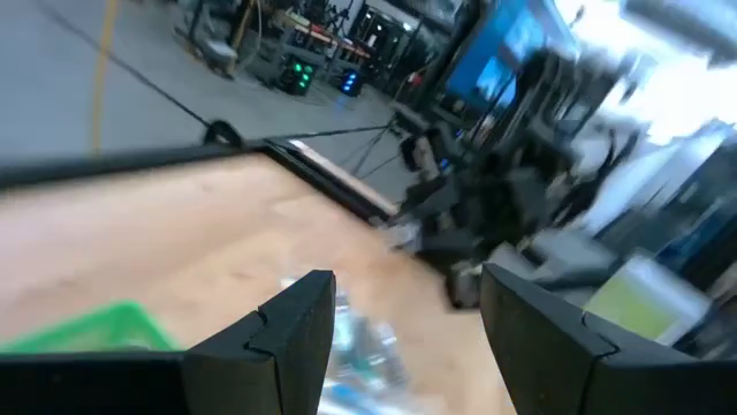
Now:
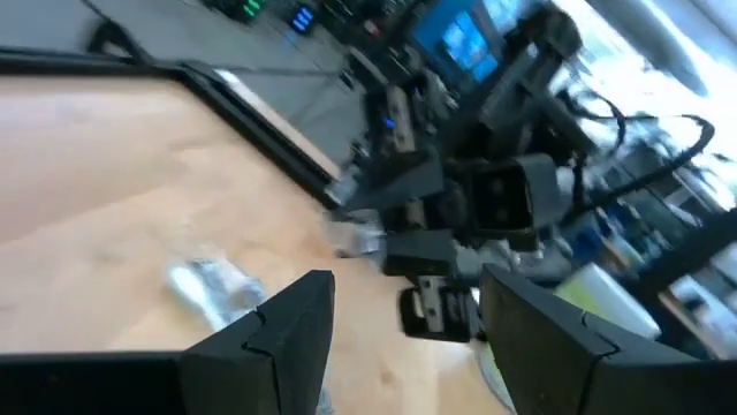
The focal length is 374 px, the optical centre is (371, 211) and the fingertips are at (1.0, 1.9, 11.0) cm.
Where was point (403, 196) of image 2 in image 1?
[430, 206]
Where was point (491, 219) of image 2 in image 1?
[498, 217]
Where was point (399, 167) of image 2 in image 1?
[428, 190]
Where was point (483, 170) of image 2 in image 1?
[490, 184]
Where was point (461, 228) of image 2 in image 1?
[478, 226]
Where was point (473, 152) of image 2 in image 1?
[490, 174]
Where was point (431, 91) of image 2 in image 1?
[442, 134]
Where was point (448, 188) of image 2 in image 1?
[462, 200]
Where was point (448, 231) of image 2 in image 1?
[467, 228]
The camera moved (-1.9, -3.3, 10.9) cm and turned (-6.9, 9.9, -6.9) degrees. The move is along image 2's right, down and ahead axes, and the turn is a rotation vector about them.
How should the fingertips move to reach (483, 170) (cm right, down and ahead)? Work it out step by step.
Same point in image 1: (490, 184)
Lens distortion: small
Without the rotation = (490, 184) rotated by (6.9, -9.9, 6.9) degrees = (428, 150)
Parallax in x = 428 − 483 = -55 px
Pixels from centre = 428 − 371 = 57 px
Depth = (focal length × move right − pixels from centre × move ahead) ÷ parallax = (374 × (-1.9) − 57 × 10.9) ÷ (-55) = (-710.6 − 621.3) ÷ (-55) = -1331.9 ÷ (-55) = 24.2 cm
Right of the camera = (x − centre x) × depth ÷ focal length = (483 − 371) × 24.2 ÷ 374 = 7.2 cm
Down from the camera = (y − centre y) × depth ÷ focal length = (170 − 211) × 24.2 ÷ 374 = -2.7 cm
Offset = (right, down, depth) − fingertips = (7.2, -2.7, 24.2) − (1.0, 1.9, 11.0) = (6.2, -4.6, 13.2) cm
Between the fingers? no
